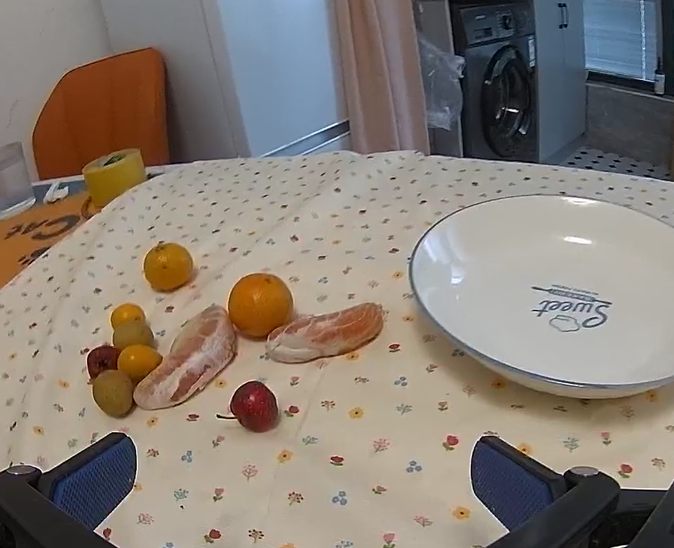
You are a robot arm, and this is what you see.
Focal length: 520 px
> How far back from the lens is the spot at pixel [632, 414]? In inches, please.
9.3 inches
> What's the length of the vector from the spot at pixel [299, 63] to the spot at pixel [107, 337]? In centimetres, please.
97.0 centimetres
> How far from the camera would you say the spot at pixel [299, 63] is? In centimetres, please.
116.2 centimetres
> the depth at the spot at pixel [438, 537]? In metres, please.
0.199 metres
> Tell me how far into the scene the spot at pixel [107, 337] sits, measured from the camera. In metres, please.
0.363 metres
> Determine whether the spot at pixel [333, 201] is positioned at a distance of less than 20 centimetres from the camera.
no
